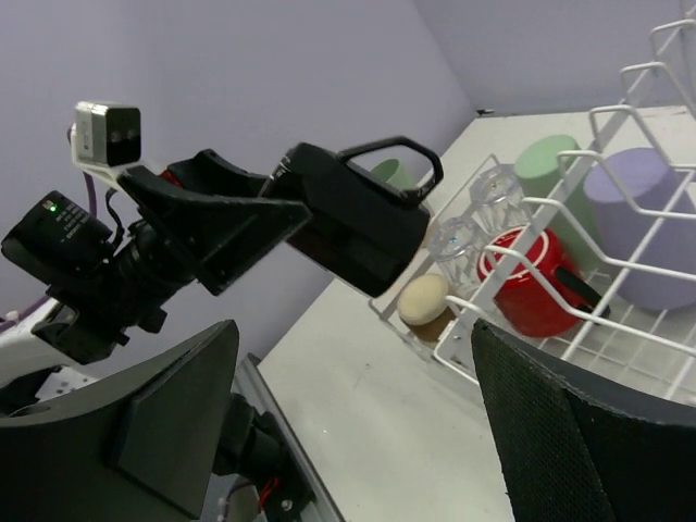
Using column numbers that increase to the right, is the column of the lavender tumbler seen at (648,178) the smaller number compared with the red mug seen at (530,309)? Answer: no
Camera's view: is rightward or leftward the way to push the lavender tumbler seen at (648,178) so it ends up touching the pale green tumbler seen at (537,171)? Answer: leftward
